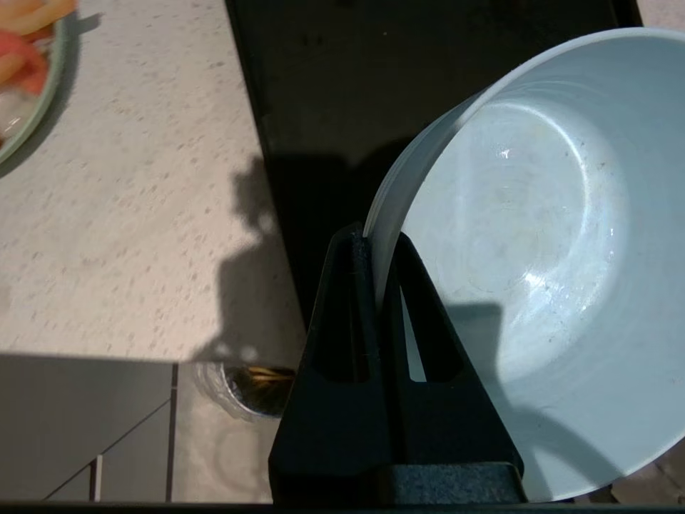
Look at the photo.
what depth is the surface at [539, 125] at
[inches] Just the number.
5.7
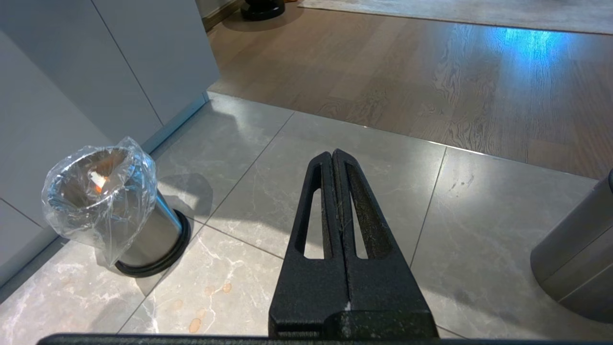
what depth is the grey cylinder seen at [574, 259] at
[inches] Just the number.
24.8
